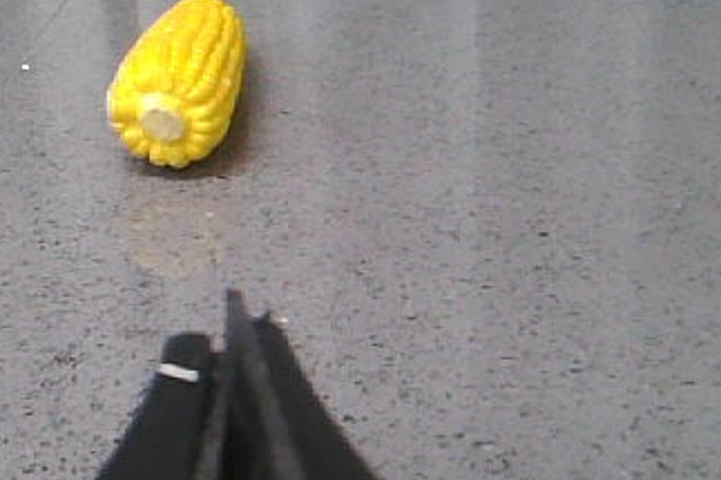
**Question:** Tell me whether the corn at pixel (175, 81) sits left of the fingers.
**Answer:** Yes.

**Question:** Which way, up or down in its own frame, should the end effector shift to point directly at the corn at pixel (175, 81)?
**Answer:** Move the gripper down.

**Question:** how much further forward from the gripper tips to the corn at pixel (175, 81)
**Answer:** 31.3 cm ahead.

